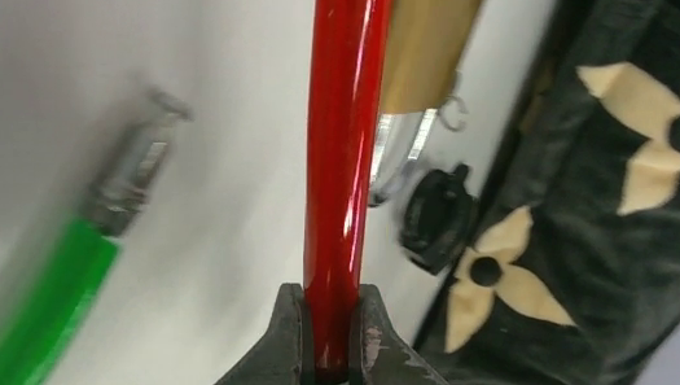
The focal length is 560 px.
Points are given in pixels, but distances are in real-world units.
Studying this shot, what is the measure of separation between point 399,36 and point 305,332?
126 millimetres

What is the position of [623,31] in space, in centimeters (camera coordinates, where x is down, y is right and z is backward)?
(-10.7, 19.0, -37.9)

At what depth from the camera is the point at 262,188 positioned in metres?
0.18

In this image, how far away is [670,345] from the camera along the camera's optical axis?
789 mm

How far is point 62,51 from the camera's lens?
0.10 metres

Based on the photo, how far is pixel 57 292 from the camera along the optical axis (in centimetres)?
11.8

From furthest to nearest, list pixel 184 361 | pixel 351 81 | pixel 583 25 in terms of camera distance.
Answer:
1. pixel 583 25
2. pixel 184 361
3. pixel 351 81

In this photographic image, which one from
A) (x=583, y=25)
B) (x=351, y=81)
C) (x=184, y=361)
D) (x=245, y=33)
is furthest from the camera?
(x=583, y=25)

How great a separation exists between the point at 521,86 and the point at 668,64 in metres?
0.10

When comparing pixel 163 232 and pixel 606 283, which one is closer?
pixel 163 232

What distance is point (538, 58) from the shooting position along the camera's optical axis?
0.45 m

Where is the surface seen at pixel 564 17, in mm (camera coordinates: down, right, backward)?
(-139, 178, -452)

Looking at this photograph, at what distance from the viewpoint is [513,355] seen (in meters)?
0.52

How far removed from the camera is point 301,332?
4.22 inches

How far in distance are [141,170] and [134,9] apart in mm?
33

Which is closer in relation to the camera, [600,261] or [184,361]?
[184,361]

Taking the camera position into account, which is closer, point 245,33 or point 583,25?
point 245,33

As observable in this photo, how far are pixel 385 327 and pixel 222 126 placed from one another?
0.07 meters

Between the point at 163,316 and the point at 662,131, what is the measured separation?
378mm

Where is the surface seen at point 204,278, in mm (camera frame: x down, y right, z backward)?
(27, -43, -176)

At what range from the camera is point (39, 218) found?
4.50 inches

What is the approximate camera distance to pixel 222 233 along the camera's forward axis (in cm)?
17.4

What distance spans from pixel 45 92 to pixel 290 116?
0.09 metres
